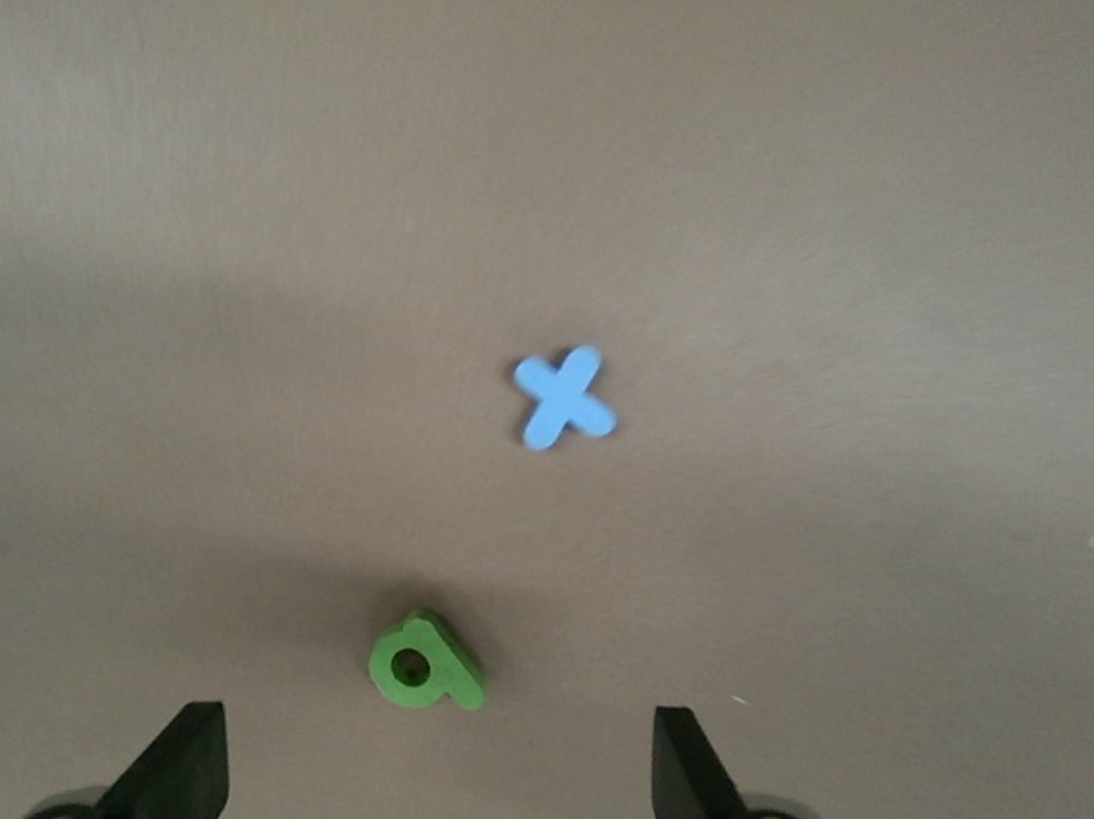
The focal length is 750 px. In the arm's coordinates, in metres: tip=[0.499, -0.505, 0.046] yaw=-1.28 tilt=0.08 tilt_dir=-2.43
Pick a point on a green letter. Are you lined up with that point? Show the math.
Green letter: at (423, 666)
Where the gripper would land: (443, 668)
Error right in the picture ≈ -0.006 m
Error up in the picture ≈ -0.002 m
Picture right, in the arm's axes = (cos(yaw), sin(yaw)) = (cos(-1.28), sin(-1.28)) = (0.287, -0.958)
Picture up, in the arm's axes = (-sin(yaw), cos(yaw)) = (0.958, 0.287)
Move = error right × picture right + error up × picture up = -0.006 × (0.287, -0.958) + (-0.002) × (0.958, 0.287) = (-0.004, 0.005) m
New position = tip + move = (0.499, -0.505) + (-0.004, 0.005) = (0.495, -0.500) m
Distance to move = √((-0.004)² + 0.005²) = 0.006 m
Lined up (within 0.02 m)? 0.006 < 0.02, so yes
